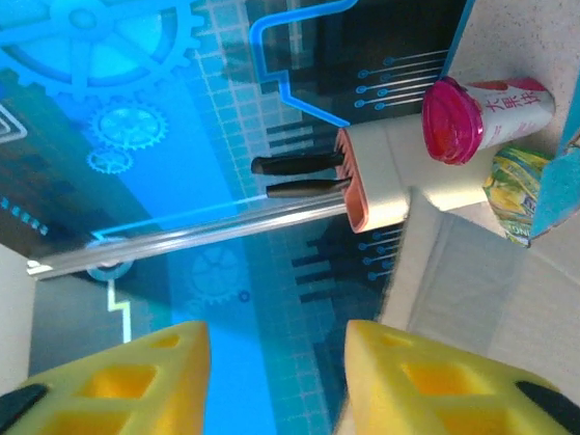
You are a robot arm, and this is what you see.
| fingertip-to-green snack bag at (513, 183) lateral offset | right 0.260m |
| the green snack bag ahead of fingertips along the approach axis | 0.330m |
